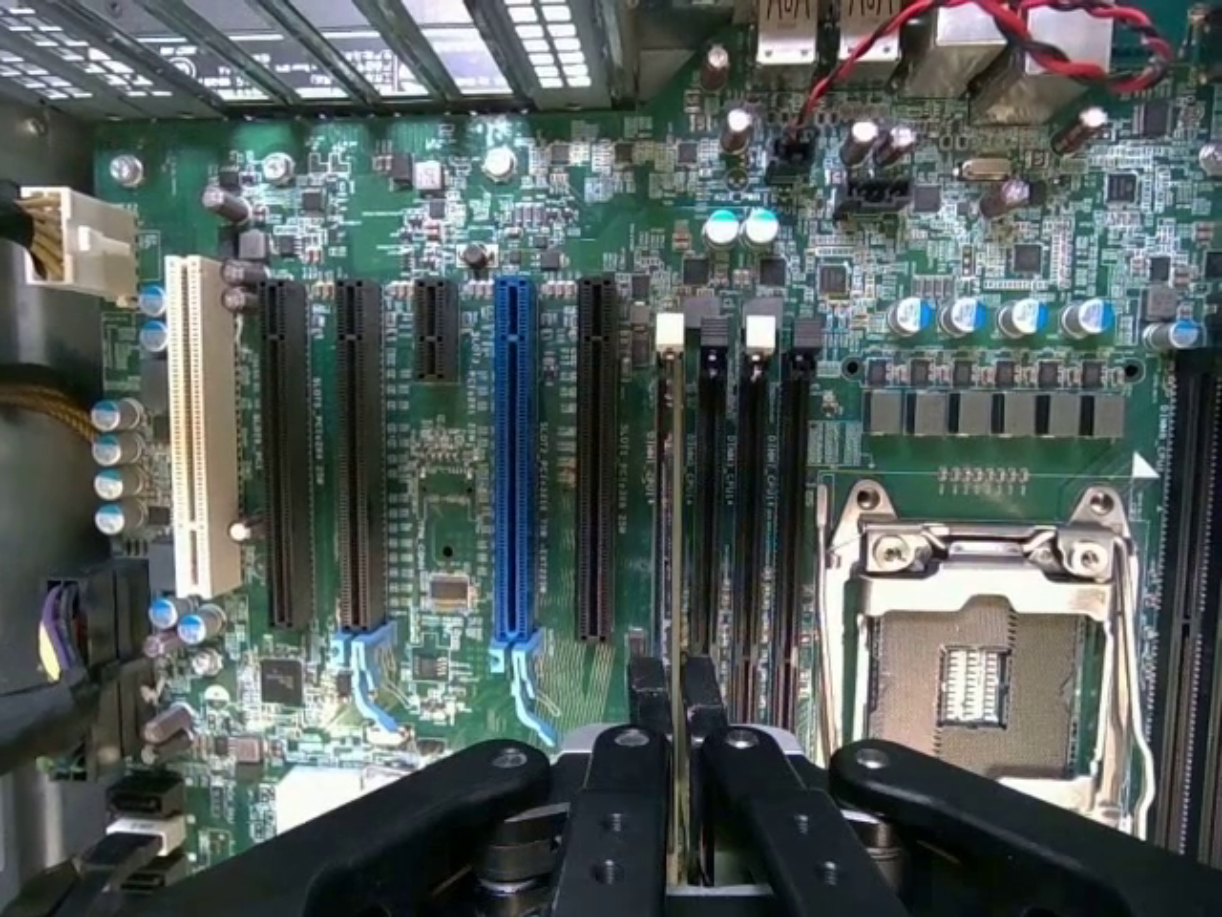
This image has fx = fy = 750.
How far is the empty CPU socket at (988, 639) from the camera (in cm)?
17.6
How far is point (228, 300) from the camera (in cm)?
18.6
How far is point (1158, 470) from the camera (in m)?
0.18
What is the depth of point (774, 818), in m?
0.09
